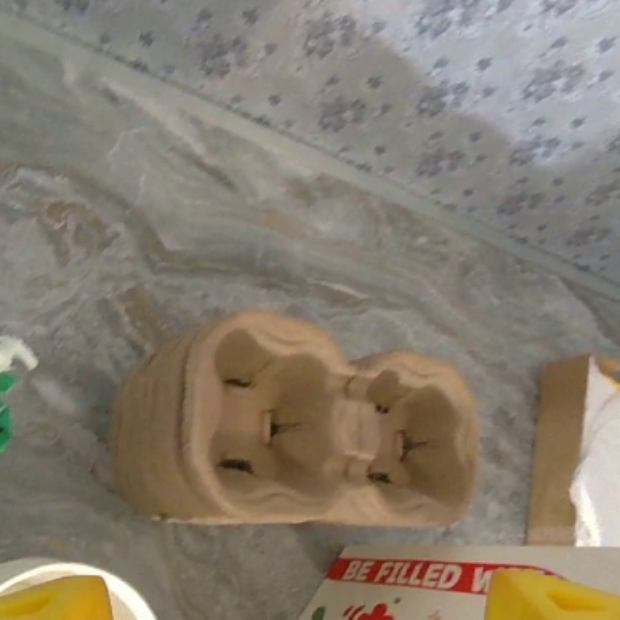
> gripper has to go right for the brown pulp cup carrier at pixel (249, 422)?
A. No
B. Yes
A
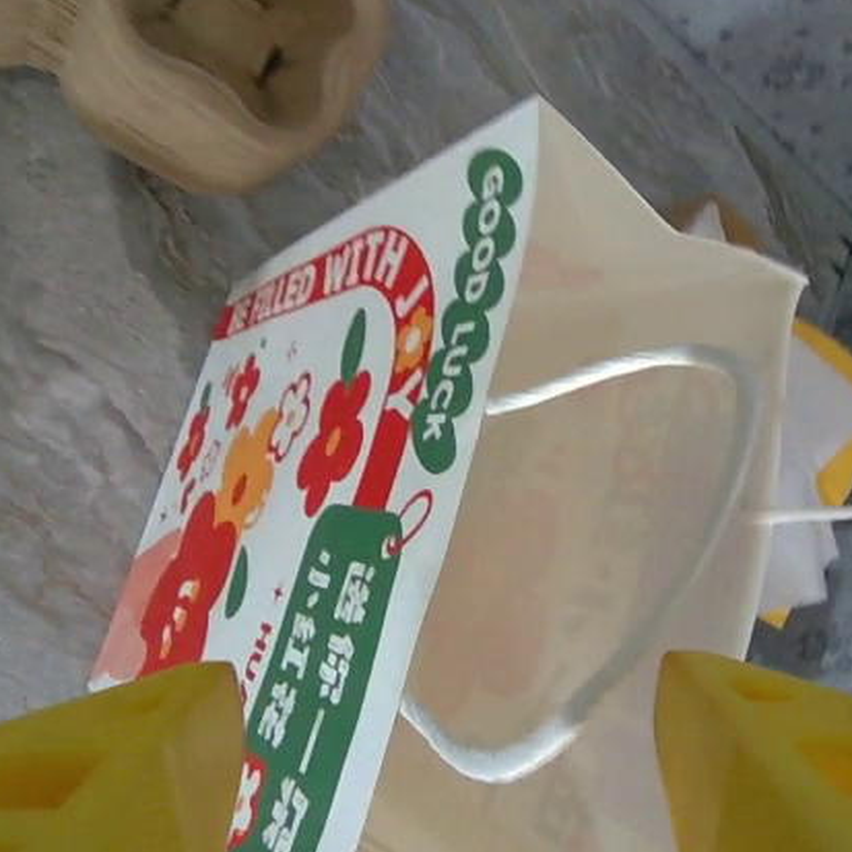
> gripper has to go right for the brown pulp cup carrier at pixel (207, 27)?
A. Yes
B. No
B
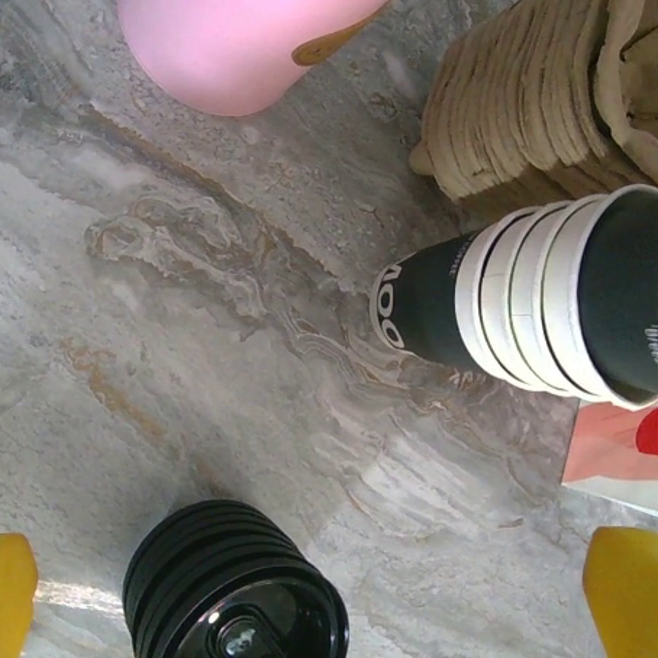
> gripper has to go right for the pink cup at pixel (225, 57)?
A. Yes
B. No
B
